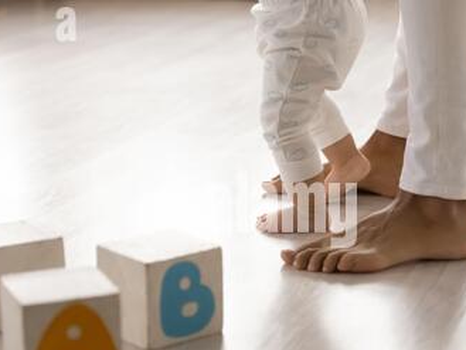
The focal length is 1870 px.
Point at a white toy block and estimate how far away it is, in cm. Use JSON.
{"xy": [61, 332], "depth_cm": 172.6}
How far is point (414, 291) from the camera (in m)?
1.996
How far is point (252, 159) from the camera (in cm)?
249.4
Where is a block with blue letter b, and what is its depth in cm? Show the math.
Location: (166, 288)
Edges: (108, 243), (220, 330)
Span in the image = sqrt((220 - 108)**2 + (330 - 243)**2) = 142 px
True span ~ 14.0 cm
Depth = focal length * true span / span in the image = 1870 * 14.0 / 142 = 184.4 cm
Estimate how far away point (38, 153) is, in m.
2.530
